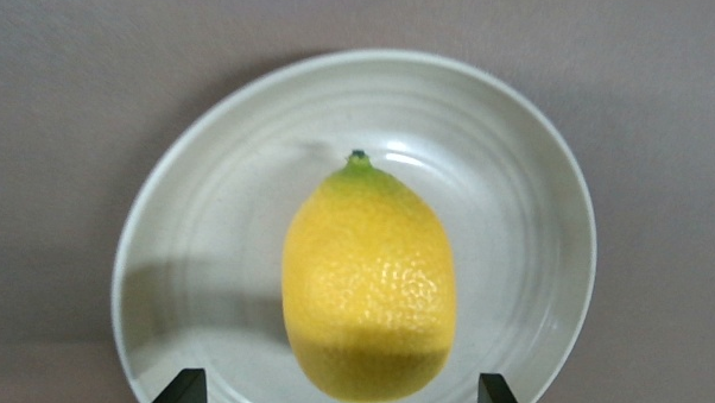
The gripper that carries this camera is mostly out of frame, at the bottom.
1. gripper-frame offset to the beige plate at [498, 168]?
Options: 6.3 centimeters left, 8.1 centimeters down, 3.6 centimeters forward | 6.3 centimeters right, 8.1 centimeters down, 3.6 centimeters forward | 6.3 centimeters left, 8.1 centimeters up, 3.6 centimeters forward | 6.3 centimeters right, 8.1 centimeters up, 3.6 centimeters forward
6.3 centimeters right, 8.1 centimeters up, 3.6 centimeters forward
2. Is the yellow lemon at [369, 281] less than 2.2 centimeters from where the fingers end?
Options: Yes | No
No
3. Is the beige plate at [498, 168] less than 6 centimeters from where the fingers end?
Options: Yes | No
No
